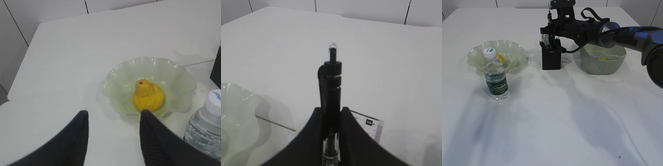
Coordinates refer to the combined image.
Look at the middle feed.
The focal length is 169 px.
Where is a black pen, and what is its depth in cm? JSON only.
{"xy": [331, 79], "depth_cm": 10.6}
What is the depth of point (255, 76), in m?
0.43
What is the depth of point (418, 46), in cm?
52.5
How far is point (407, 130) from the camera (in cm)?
29.6
